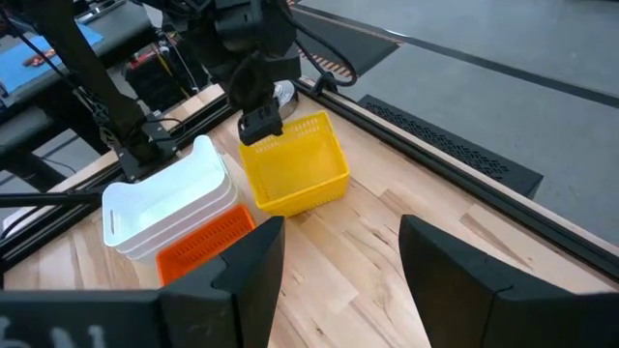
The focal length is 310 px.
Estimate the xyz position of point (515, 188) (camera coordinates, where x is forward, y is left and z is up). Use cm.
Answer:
(76.5, -50.2, -3.0)

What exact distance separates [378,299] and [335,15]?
2910mm

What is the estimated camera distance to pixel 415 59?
213.9cm

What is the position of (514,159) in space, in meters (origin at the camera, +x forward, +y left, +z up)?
(1.471, -0.957, 0.079)

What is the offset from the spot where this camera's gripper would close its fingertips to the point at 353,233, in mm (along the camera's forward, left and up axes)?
(390, -55, -73)

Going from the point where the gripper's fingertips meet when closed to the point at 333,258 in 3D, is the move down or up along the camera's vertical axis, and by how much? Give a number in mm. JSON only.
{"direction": "down", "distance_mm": 109}

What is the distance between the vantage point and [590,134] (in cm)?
144.9

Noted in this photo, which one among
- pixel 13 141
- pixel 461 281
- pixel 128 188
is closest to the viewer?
pixel 461 281

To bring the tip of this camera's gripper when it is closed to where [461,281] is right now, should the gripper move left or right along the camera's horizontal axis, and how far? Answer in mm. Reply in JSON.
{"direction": "right", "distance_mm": 21}

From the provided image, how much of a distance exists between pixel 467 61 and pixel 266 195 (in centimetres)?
195.1

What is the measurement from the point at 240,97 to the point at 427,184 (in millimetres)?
327

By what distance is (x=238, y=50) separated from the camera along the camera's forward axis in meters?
0.358

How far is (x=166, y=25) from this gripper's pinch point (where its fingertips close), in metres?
0.356

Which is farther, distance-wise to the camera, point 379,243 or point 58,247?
point 58,247

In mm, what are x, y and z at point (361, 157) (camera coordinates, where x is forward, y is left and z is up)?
(593, -93, 35)

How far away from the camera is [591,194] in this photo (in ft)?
4.179

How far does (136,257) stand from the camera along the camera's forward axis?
18.60 inches

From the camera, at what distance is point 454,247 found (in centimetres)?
7.8

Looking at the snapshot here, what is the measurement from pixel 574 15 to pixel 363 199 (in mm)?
2434

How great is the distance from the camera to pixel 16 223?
72.7 cm

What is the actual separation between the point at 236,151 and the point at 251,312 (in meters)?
0.654

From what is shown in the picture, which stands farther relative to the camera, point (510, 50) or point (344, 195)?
point (510, 50)

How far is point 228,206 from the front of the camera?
1.634 feet

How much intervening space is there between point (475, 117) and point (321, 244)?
5.029 feet

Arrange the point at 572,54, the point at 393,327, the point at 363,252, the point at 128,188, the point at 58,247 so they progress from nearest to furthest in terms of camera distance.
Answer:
the point at 393,327 → the point at 363,252 → the point at 128,188 → the point at 58,247 → the point at 572,54

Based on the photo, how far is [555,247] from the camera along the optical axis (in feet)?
1.341

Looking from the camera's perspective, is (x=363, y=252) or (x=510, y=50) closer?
(x=363, y=252)
